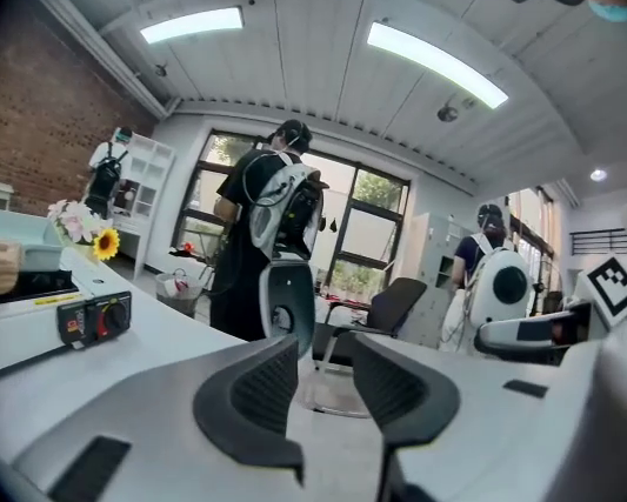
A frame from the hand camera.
1. Report the depth value at pixel (412, 138). Report lengths in m. Tell me briefly.
2.08 m, roughly.
2. I need to know which of pixel (304, 379) and pixel (359, 127) is farther from the camera. Answer in a sentence.
Pixel (359, 127) is the farther one.
3. Along the camera's depth axis, how much farther is pixel (335, 354) than pixel (172, 340)? Report lengths in m. Tell me briefly.
By about 0.67 m.
4. Guess how far pixel (235, 290) is from the lens. Report lengths in m. Tell me briefly.
Roughly 0.71 m.
5. How far off is pixel (326, 232) from whoever took this picture? Report lengths in m. Answer in a sentence.
Pixel (326, 232) sits about 2.72 m away.
6. how far is pixel (326, 232) from pixel (235, 290) in real life
Report lengths in m. Answer in a sentence.
They're about 2.13 m apart.
